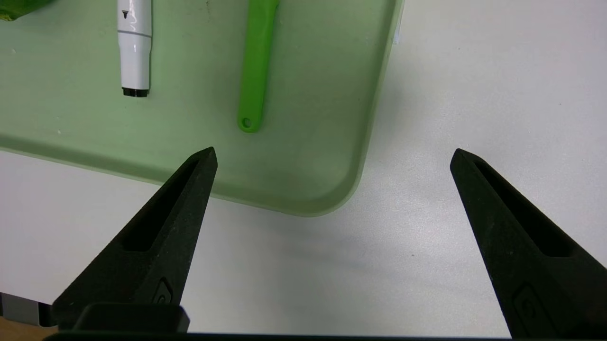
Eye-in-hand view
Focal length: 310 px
How do the marker at 135,47 and the spot at pixel 50,221 compare, which is closer to the camera?
the marker at 135,47
Could you work out the distance between the spot at pixel 560,172 and the spot at pixel 552,130?
2.6cm
I need to know which of the spot at pixel 515,280 and the spot at pixel 339,193 is farther from the camera.
the spot at pixel 339,193
the depth at the spot at pixel 49,207?
23.8cm
Is the spot at pixel 552,130 in excess of 10cm from the lens? Yes or no?
yes
Is the spot at pixel 198,32 out past 10cm from the camera? Yes or no?
yes
Does the spot at pixel 560,172 fall at a range of less than 43cm from the camera? Yes or no?
yes
